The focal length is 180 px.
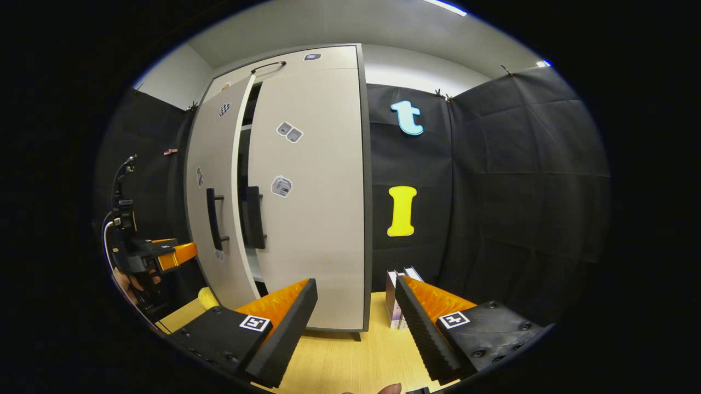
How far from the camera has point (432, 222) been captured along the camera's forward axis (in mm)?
1018

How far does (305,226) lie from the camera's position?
0.34 m

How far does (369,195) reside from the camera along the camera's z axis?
33.8 cm

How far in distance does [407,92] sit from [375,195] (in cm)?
85.7

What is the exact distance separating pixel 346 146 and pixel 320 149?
0.05 metres

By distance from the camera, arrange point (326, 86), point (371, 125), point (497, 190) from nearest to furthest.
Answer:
point (326, 86)
point (497, 190)
point (371, 125)

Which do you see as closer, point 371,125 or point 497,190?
point 497,190

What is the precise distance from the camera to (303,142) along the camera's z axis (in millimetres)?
324

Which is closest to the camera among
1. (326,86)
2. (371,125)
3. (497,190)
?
(326,86)

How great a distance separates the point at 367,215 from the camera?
342 mm

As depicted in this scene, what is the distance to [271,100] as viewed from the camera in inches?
12.26

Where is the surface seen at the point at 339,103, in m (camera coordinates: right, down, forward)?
(-0.026, -0.236, 0.319)

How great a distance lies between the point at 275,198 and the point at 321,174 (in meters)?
0.11

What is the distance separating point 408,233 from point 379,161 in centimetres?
52.0

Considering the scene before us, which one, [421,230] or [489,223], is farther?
[421,230]

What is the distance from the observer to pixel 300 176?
0.33m

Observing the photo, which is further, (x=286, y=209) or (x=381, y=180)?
(x=381, y=180)

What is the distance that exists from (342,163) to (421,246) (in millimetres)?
941

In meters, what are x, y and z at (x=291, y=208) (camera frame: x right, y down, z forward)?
(-0.120, 0.017, 0.337)

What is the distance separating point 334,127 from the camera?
1.064 ft

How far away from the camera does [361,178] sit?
336mm

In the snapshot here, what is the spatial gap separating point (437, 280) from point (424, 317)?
51.18 inches

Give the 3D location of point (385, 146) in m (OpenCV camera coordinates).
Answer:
(0.198, -0.361, 0.956)
